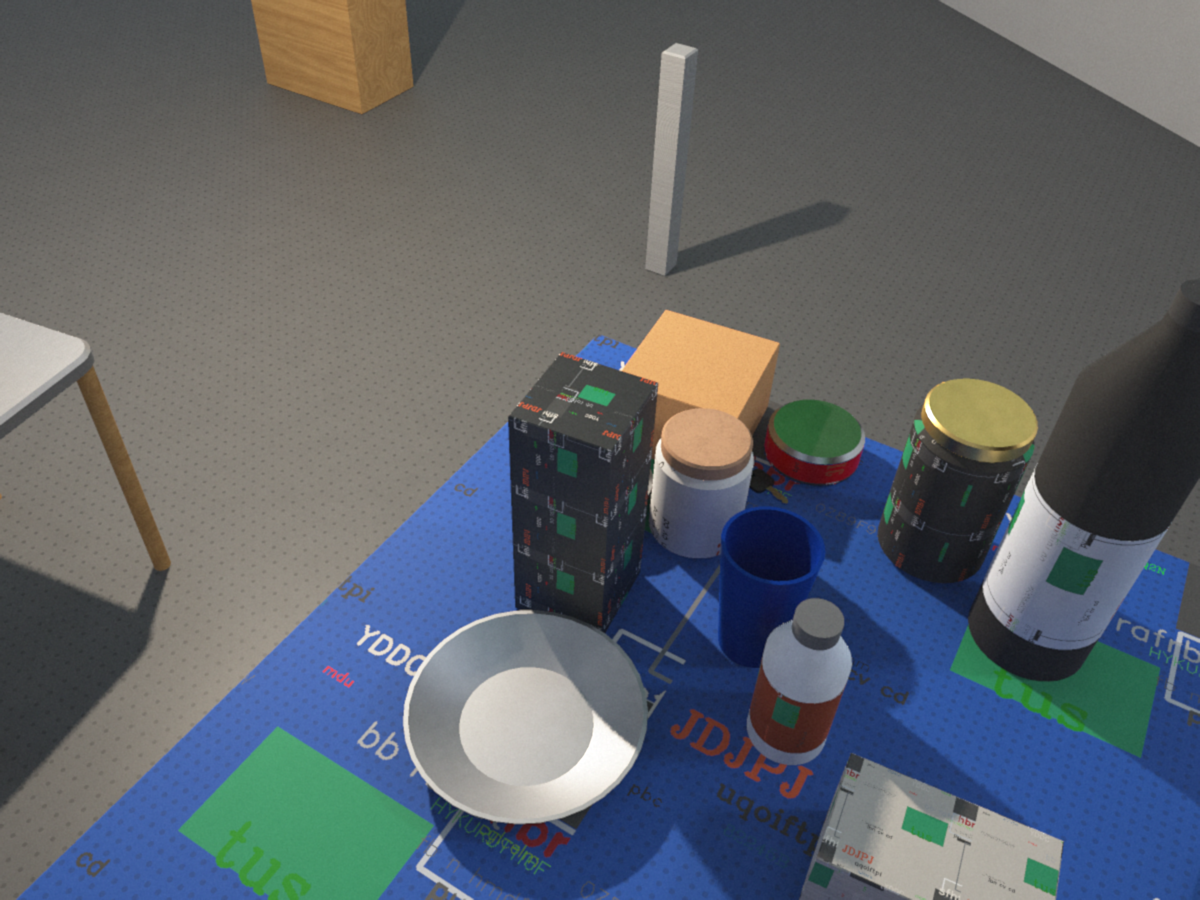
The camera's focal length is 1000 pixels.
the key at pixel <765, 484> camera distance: 870 millimetres
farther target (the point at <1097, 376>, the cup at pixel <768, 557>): The cup at pixel <768, 557>
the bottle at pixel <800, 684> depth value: 618 millimetres
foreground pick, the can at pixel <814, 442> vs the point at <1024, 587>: The point at <1024, 587>
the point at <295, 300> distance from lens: 2295 millimetres
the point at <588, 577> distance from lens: 702 millimetres
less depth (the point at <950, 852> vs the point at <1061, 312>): The point at <950, 852>
